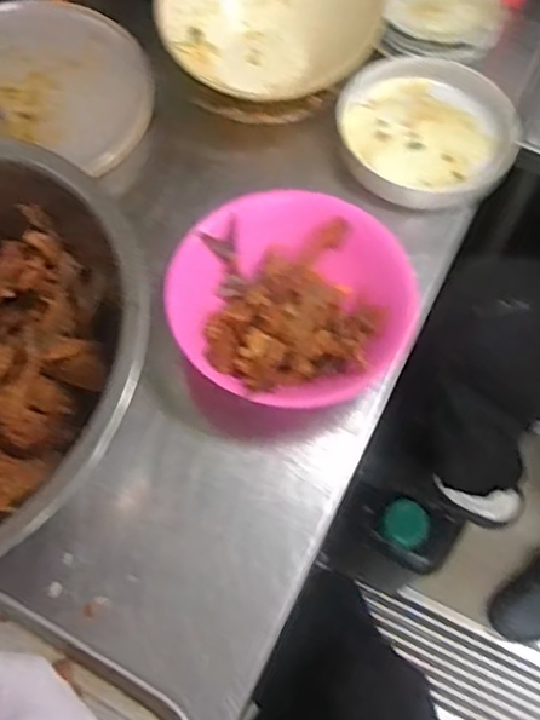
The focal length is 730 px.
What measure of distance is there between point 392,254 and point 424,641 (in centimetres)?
94.4

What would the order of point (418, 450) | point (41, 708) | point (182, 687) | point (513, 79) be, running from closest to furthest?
point (41, 708), point (182, 687), point (513, 79), point (418, 450)

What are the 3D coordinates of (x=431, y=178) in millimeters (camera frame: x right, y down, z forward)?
(175, -197, 779)

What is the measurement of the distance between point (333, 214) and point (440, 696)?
1029mm

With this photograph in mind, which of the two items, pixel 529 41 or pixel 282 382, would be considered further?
pixel 529 41

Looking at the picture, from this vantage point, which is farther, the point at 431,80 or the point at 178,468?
the point at 431,80

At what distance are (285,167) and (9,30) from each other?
0.349m

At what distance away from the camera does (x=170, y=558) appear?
0.616 metres

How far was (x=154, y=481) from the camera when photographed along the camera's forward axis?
643mm

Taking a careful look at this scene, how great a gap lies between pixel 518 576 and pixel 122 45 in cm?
113.2

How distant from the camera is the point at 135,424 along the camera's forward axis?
0.661m

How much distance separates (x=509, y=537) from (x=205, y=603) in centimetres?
90.7

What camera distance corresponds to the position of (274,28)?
836 millimetres

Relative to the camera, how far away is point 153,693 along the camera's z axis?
0.573 meters

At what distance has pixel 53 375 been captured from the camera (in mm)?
572

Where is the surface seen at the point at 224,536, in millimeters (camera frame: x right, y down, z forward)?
(-38, 148, 621)

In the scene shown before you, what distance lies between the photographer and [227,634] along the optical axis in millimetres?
589

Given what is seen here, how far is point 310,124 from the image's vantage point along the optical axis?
769mm

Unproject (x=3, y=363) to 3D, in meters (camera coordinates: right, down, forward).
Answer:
(-0.207, 0.002, 0.570)

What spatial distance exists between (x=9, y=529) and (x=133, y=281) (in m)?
0.182

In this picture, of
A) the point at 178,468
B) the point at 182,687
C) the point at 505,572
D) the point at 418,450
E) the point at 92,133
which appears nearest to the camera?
the point at 182,687

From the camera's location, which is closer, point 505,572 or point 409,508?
point 409,508

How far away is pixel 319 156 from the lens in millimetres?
774
